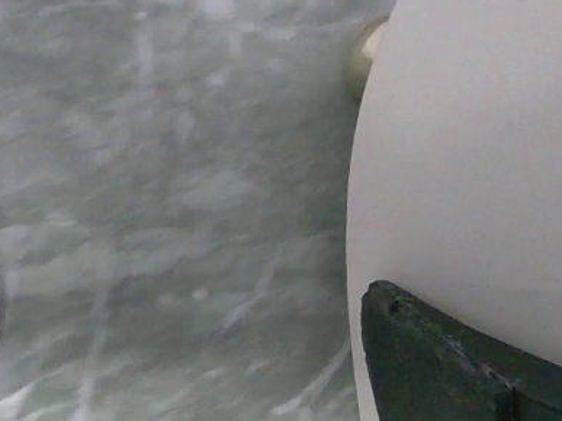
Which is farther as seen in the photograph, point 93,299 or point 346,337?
point 346,337

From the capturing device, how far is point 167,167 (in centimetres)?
16.3

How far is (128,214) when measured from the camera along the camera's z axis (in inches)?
6.26

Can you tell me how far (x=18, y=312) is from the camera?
14.9cm

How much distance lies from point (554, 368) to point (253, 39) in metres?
0.112

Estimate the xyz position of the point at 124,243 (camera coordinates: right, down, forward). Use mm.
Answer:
(-41, 8, 159)

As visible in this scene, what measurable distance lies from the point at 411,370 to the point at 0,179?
10.1cm

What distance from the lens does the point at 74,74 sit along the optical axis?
0.491 ft

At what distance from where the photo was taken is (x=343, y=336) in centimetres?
19.2

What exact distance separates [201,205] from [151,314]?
0.104 ft

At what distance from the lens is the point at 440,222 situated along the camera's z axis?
0.129 metres

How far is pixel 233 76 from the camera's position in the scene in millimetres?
168

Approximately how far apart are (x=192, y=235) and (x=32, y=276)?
43 mm

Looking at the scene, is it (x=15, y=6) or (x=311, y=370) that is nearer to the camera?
(x=15, y=6)

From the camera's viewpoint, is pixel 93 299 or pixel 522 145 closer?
pixel 522 145

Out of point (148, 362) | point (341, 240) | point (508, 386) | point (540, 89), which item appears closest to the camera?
point (508, 386)

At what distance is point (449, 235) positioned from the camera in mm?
128

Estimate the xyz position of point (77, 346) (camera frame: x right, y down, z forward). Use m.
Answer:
(-0.052, 0.035, 0.156)

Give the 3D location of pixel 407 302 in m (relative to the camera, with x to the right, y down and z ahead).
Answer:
(0.024, 0.018, 0.125)

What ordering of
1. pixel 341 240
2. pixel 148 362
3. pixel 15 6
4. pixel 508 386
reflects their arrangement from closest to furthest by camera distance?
1. pixel 508 386
2. pixel 15 6
3. pixel 148 362
4. pixel 341 240

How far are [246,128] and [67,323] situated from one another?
7.0cm

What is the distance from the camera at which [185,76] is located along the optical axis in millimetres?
162

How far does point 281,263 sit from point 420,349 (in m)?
0.074
